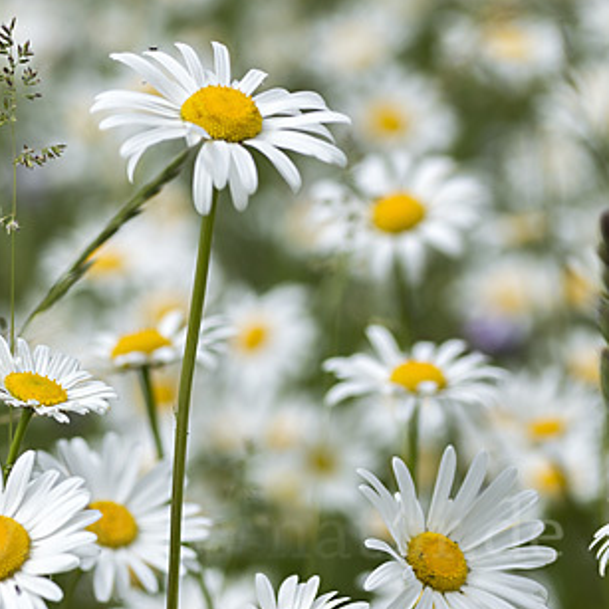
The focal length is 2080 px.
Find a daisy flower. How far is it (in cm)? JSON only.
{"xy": [219, 121], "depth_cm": 42.7}
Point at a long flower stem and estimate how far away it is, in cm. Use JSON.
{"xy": [175, 538], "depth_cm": 41.3}
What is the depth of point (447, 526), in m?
0.445
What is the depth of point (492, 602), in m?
0.429
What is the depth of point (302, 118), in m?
0.437
